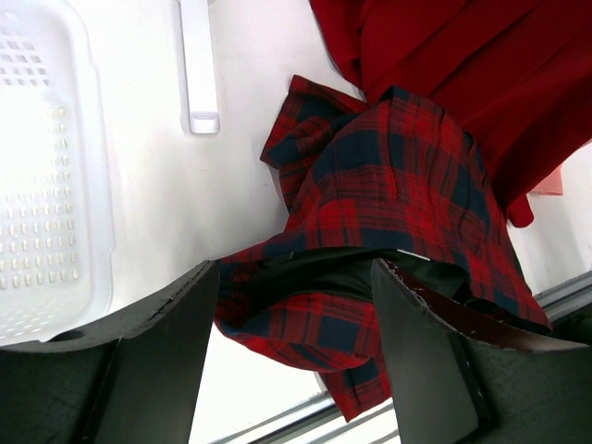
(1) What's the depth to the spot at (304, 240)?
1. 18.2cm
2. 12.2cm
3. 40.9cm
4. 27.3cm
Solution: 4
(2) What's the depth to the spot at (139, 117)?
1. 20.8cm
2. 36.7cm
Solution: 2
(3) What's the depth to the spot at (320, 223)?
1. 6.5cm
2. 17.1cm
3. 27.7cm
4. 10.5cm
Solution: 3
(4) What's the depth to the spot at (141, 153)?
1. 22.6cm
2. 36.2cm
Solution: 2
(5) What's the depth to the spot at (400, 358)?
1. 19.3cm
2. 33.9cm
3. 59.3cm
4. 11.0cm
Solution: 4
(6) What's the depth to the spot at (536, 86)?
1. 18.3cm
2. 30.8cm
3. 6.4cm
4. 10.8cm
Solution: 2
(7) Distance, the spot at (400, 358) to the spot at (139, 117)?
1. 51.4cm
2. 35.5cm
Solution: 2
(8) camera to the spot at (29, 289) distance pls
1. 31.9cm
2. 22.7cm
Solution: 1
